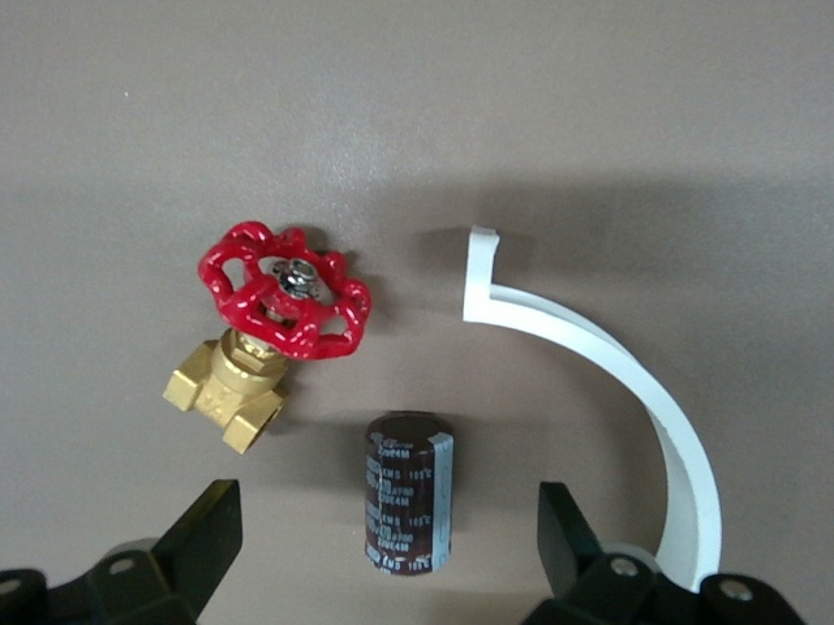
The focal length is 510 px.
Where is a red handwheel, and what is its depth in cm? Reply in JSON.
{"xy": [296, 292], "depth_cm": 14.5}
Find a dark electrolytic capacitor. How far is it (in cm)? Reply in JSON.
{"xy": [409, 443], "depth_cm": 15.7}
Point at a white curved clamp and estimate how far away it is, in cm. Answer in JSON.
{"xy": [691, 543], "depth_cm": 16.4}
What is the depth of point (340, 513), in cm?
19.5
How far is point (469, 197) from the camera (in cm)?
16.6
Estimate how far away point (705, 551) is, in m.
0.160
